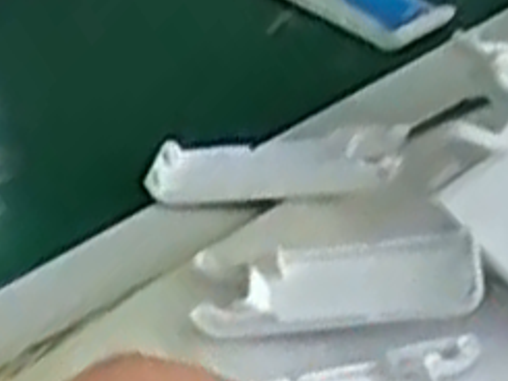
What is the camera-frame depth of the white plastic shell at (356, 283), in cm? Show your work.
Opposite edges: (190, 313), (484, 279)
True size across the line of sight ≈ 11.1 cm
Size in the image = √((484 - 190)² + (313 - 279)²) = 296 px
Focal length ≈ 1520 px
Depth = focal length · true size / size in the image = 1520 · 11.1 / 296 = 57.0 cm
